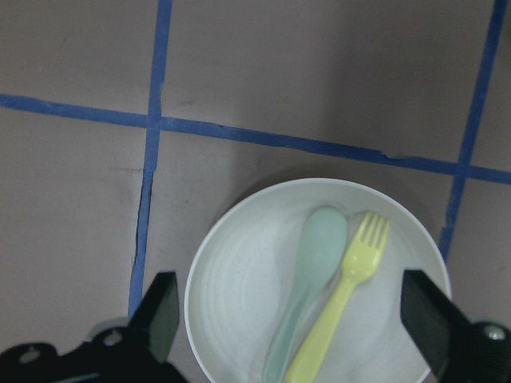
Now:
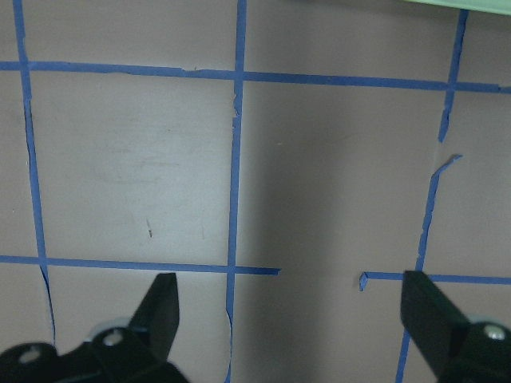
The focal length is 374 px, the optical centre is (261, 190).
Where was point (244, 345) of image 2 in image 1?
out of view
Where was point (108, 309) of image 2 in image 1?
out of view
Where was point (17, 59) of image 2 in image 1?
[145, 111]
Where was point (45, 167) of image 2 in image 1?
[156, 267]
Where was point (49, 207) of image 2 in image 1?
hidden
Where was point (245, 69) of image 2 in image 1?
[474, 160]
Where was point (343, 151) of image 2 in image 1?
out of view
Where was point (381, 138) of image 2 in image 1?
out of view
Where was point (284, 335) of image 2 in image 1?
out of view
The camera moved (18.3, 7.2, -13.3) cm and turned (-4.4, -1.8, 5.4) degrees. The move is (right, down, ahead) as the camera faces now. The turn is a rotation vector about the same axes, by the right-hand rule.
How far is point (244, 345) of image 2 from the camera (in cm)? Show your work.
Match in image 1: out of view, so can't triangulate
Depth: about 49.7 cm
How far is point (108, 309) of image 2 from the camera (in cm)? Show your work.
Match in image 1: out of view, so can't triangulate
Depth: about 48.3 cm
